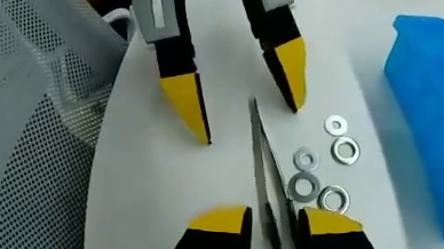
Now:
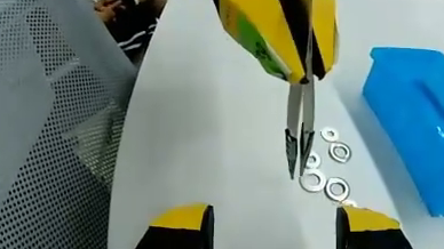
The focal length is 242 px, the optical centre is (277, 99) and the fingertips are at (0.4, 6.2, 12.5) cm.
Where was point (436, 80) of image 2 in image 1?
out of view
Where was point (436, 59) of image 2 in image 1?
out of view
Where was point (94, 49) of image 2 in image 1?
[79, 31]
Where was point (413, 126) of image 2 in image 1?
[441, 117]
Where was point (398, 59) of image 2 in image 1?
[428, 32]
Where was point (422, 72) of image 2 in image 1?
out of view
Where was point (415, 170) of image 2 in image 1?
[437, 178]
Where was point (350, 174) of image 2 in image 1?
[354, 179]
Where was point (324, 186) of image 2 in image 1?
[318, 196]
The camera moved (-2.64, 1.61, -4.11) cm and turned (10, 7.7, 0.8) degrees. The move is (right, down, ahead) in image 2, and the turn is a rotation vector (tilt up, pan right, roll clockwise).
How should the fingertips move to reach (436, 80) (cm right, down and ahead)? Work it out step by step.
In image 1: out of view, so can't triangulate
Depth by eye ≈ 25.5 cm
Right of the camera ≈ 19.9 cm
Down from the camera ≈ -2.3 cm
From the fingertips = (right, down, depth) − fingertips = (19.9, -2.3, 25.5) − (0.4, 6.2, 12.5) = (19.5, -8.5, 13.0) cm
Would the fingertips close on that exact spot? no
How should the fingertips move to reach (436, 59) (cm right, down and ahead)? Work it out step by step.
In image 1: out of view, so can't triangulate
Depth by eye ≈ 24.9 cm
Right of the camera ≈ 19.6 cm
Down from the camera ≈ -4.8 cm
From the fingertips = (right, down, depth) − fingertips = (19.6, -4.8, 24.9) − (0.4, 6.2, 12.5) = (19.2, -11.0, 12.4) cm
Would the fingertips close on that exact spot? no
